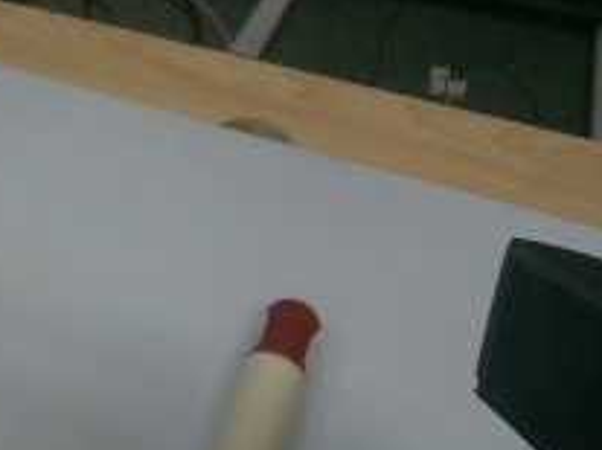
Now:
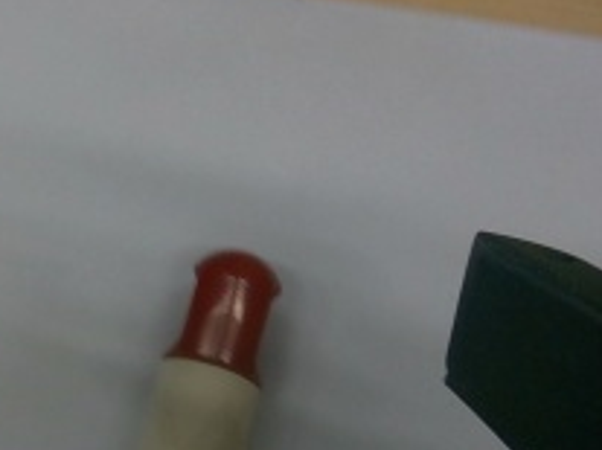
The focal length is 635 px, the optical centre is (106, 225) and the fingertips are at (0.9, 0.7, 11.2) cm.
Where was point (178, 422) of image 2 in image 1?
[252, 392]
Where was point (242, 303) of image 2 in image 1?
[298, 331]
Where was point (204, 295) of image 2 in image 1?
[274, 322]
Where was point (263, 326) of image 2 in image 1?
[307, 351]
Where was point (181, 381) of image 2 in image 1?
[259, 366]
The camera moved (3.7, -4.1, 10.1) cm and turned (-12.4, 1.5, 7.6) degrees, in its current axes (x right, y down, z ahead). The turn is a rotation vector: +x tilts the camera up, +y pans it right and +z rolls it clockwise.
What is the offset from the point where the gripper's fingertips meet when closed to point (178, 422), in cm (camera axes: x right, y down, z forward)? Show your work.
Match in image 1: (252, 392)
Lens distortion: small
Corrected for the turn = (252, 392) rotated by (12.4, -1.5, -7.6) degrees = (242, 232)
Disparity in y = 232 - 422 = -190 px
Pixels from centre = 232 - 225 = 7 px
Depth = (focal length * move down - pixels from centre * move ahead) / disparity = (635 * (-4.1) - 7 * 10.1) / (-190) = (-2603.5 - 70.7) / (-190) = -2674.2 / (-190) = 14.1 cm
Right of the camera = (x - centre x) * depth / focal length = (178 - 106) * 14.1 / 635 = 1.6 cm
Down from the camera = (y - centre y) * depth / focal length = (422 - 225) * 14.1 / 635 = 4.4 cm
From the fingertips = (right, down, depth) - fingertips = (1.6, 4.4, 14.1) - (0.9, 0.7, 11.2) = (0.7, 3.7, 2.9) cm
Would closing now pinch that exact spot? no
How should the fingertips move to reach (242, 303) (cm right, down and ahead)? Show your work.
Match in image 1: (298, 331)
Lens distortion: small
Corrected for the turn = (298, 331) rotated by (12.4, -1.5, -7.6) degrees = (282, 168)
Disparity in y = 168 - 303 = -135 px
Pixels from centre = 168 - 225 = -57 px
Depth = (focal length * move down - pixels from centre * move ahead) / disparity = (635 * (-4.1) - (-57) * 10.1) / (-135) = (-2603.5 - (-575.7)) / (-135) = -2027.8 / (-135) = 15.0 cm
Right of the camera = (x - centre x) * depth / focal length = (242 - 106) * 15.0 / 635 = 3.2 cm
Down from the camera = (y - centre y) * depth / focal length = (303 - 225) * 15.0 / 635 = 1.8 cm
From the fingertips = (right, down, depth) - fingertips = (3.2, 1.8, 15.0) - (0.9, 0.7, 11.2) = (2.3, 1.1, 3.8) cm
Would closing now pinch that exact spot? no
